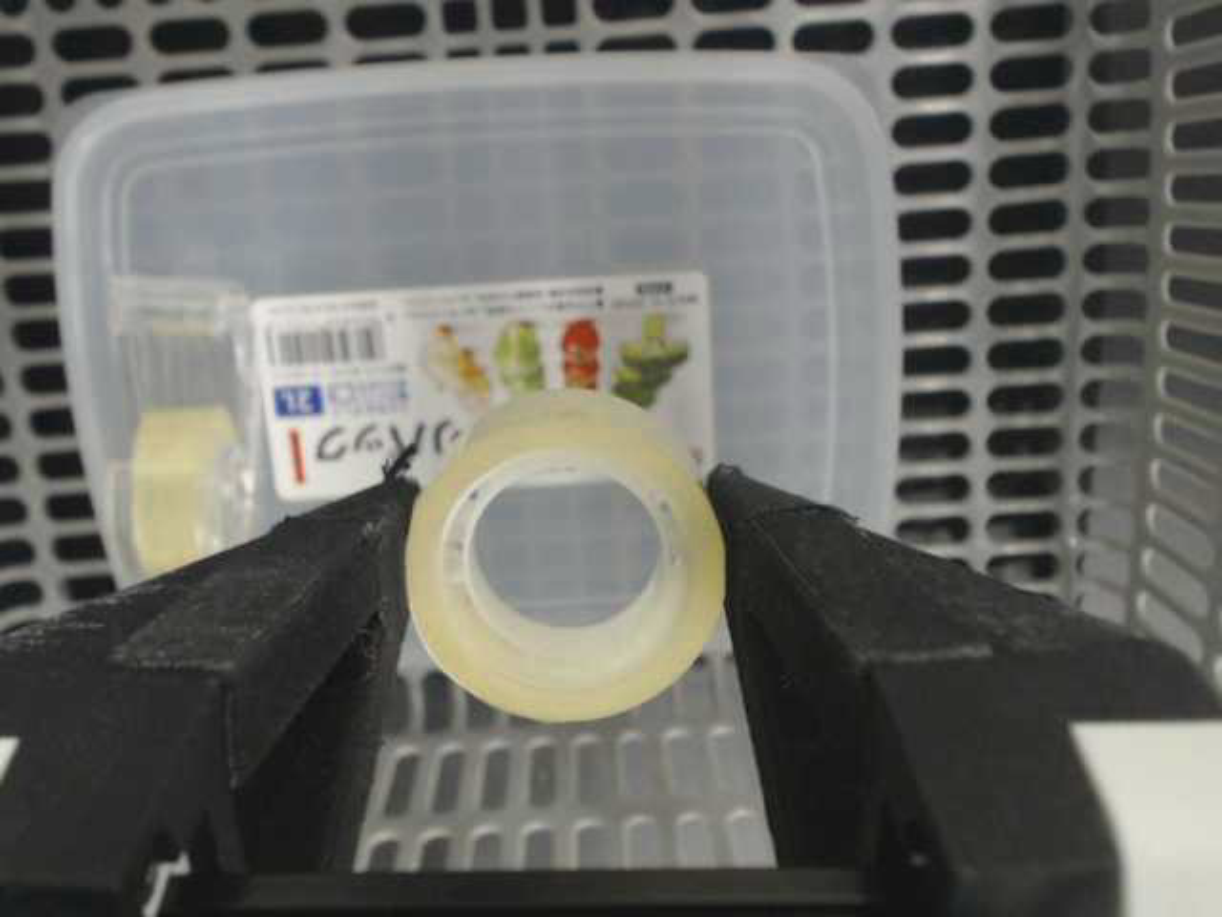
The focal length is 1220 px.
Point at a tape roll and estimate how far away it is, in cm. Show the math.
Pixel: (537, 669)
Endpoints: (407, 555), (722, 555)
Size in the image = 722 − 407 = 315 px
True size ≈ 3.9 cm
Depth = focal length × true size ÷ size in the image = 1220 × 3.9 ÷ 315 = 15.1 cm
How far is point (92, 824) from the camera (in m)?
0.090
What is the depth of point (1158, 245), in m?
0.349
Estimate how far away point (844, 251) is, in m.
0.301
